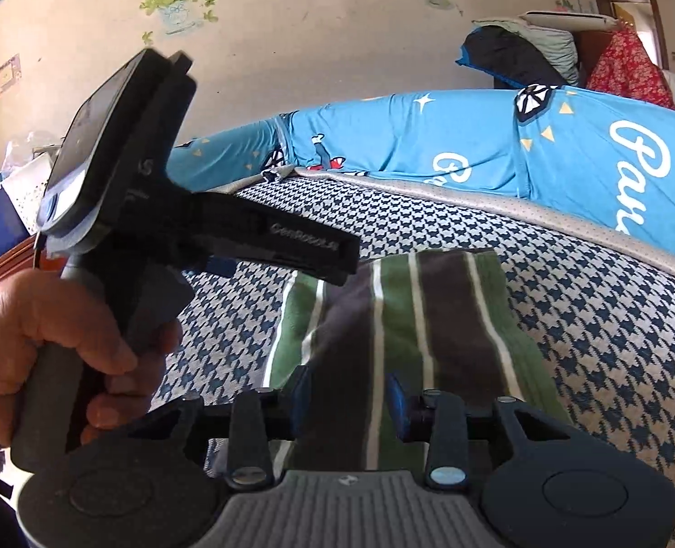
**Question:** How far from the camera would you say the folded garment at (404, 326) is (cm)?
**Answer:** Roughly 21.6 cm.

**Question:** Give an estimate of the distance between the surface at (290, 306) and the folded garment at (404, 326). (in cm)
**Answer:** Looks like 9.0 cm.

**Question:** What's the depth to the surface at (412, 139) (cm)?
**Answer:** Depth: 56.5 cm.

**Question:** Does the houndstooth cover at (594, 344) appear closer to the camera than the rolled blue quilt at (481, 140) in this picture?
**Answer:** Yep

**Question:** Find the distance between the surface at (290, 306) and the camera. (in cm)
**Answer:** The depth is 25.7 cm.

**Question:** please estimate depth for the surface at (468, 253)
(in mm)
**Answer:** It's roughly 271 mm from the lens.

